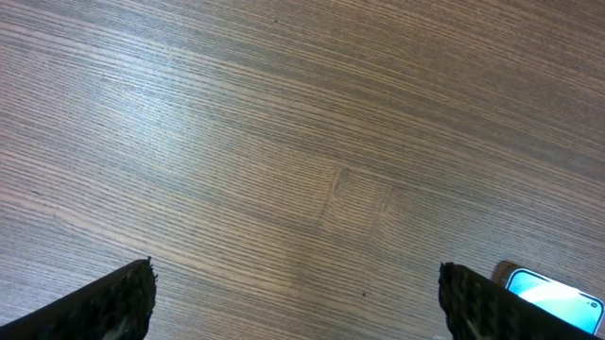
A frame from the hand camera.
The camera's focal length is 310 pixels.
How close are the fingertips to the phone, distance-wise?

230 mm

